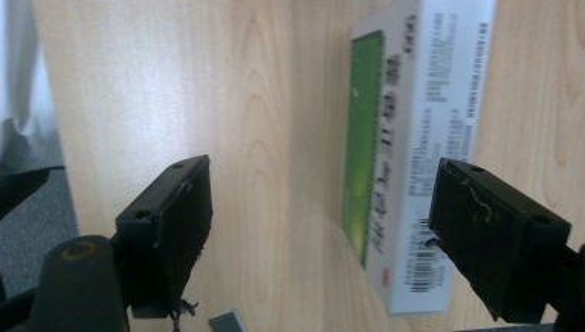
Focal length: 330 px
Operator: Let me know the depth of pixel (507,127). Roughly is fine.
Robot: 24 centimetres
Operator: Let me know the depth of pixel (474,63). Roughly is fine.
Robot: 13 centimetres
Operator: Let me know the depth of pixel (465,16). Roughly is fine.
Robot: 12 centimetres
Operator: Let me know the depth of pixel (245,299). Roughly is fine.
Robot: 25 centimetres
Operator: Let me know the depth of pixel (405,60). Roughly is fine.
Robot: 14 centimetres
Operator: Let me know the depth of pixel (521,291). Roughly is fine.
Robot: 7 centimetres
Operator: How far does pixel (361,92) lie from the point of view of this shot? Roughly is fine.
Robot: 20 centimetres
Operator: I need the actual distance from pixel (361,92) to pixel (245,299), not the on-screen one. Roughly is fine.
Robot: 17 centimetres
